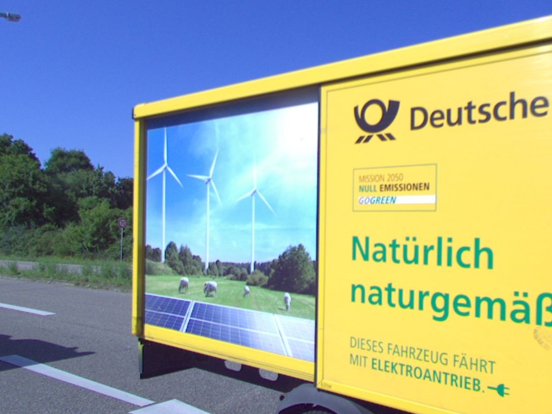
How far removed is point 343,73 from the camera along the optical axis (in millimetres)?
2533

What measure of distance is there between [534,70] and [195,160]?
1892 mm

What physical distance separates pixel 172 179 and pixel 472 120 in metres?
1.89

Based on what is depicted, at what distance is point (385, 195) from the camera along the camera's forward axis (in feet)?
7.96

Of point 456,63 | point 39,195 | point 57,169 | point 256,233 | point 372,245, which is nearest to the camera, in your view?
point 456,63

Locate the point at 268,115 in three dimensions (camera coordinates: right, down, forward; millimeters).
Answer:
(-40, -462, 2939)

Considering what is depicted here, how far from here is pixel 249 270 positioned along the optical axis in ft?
9.79

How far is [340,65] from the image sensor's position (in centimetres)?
254

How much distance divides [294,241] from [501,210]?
1025mm

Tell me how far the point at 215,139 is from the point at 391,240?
1264 millimetres

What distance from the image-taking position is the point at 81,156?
231ft

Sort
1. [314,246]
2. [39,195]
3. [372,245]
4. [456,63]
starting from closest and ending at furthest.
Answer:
[456,63] < [372,245] < [314,246] < [39,195]

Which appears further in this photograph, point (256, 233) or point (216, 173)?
point (216, 173)

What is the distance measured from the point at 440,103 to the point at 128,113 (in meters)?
1.98

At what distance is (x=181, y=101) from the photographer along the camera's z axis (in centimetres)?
329

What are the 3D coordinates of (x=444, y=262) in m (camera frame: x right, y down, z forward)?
(0.67, 0.21, 2.23)

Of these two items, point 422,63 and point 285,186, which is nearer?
point 422,63

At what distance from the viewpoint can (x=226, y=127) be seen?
10.3 feet

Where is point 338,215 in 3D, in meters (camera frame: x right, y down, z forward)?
(0.29, 0.04, 2.58)

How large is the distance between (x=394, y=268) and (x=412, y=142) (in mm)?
512

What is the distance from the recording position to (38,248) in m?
45.0

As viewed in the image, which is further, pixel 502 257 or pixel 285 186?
pixel 285 186

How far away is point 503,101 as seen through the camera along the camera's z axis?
2113 millimetres
